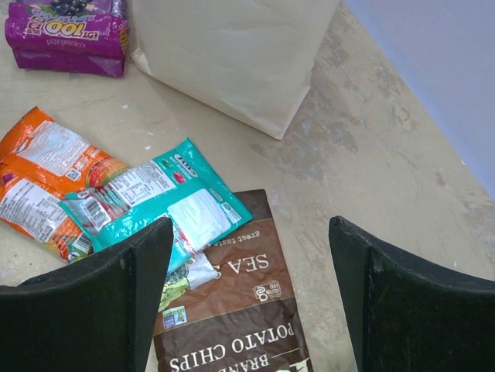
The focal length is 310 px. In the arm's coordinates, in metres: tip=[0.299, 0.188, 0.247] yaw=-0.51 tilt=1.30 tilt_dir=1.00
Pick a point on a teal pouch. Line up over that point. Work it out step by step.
Teal pouch: pixel (175, 186)
Going straight down, the gripper lands at: (212, 277)
Error right in the image ≈ -0.049 m
Error up in the image ≈ 0.102 m
Image right, in the arm's axes = (cos(yaw), sin(yaw)) = (cos(-0.51), sin(-0.51)) = (0.873, -0.488)
Image up, in the arm's axes = (-sin(yaw), cos(yaw)) = (0.488, 0.873)
Move = error right * image right + error up * image up = -0.049 * (0.873, -0.488) + 0.102 * (0.488, 0.873) = (0.007, 0.113) m
New position = tip + move = (0.299, 0.188) + (0.007, 0.113) = (0.306, 0.301) m
Length of the move = sqrt(0.007^2 + 0.113^2) = 0.113 m
Lined up before moving (within 0.02 m)? 0.113 >= 0.02, so no
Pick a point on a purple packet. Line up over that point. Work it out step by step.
Purple packet: pixel (57, 35)
Going straight down, the gripper lands at: (212, 277)
Error right in the image ≈ -0.212 m
Error up in the image ≈ 0.283 m
Image right, in the arm's axes = (cos(yaw), sin(yaw)) = (cos(-0.51), sin(-0.51)) = (0.873, -0.488)
Image up, in the arm's axes = (-sin(yaw), cos(yaw)) = (0.488, 0.873)
Move = error right * image right + error up * image up = -0.212 * (0.873, -0.488) + 0.283 * (0.488, 0.873) = (-0.047, 0.351) m
New position = tip + move = (0.299, 0.188) + (-0.047, 0.351) = (0.252, 0.539) m
Length of the move = sqrt((-0.047)^2 + 0.351^2) = 0.354 m
Lined up before moving (within 0.02 m)? 0.354 >= 0.02, so no
